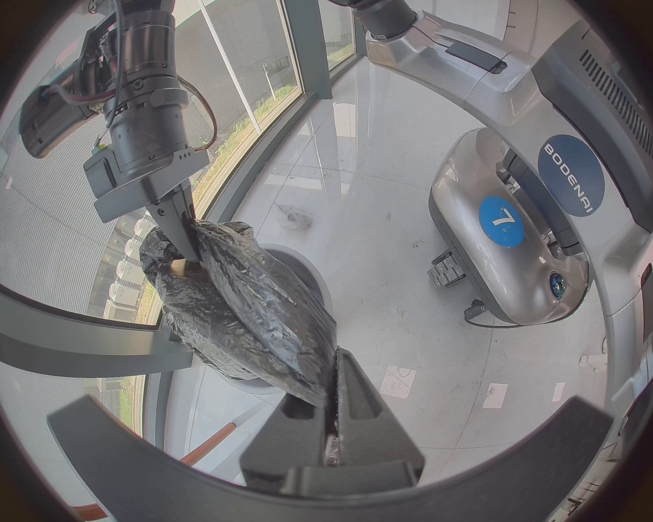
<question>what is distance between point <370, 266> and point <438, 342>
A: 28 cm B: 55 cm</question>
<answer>A</answer>
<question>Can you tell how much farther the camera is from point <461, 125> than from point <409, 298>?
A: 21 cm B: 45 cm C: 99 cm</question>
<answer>A</answer>
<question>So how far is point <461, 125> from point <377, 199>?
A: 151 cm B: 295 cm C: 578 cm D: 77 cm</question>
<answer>D</answer>
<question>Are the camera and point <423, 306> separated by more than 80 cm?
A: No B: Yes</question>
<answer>A</answer>
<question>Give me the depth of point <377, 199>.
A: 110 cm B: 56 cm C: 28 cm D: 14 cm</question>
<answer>B</answer>
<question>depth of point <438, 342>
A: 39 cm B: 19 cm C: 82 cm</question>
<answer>A</answer>
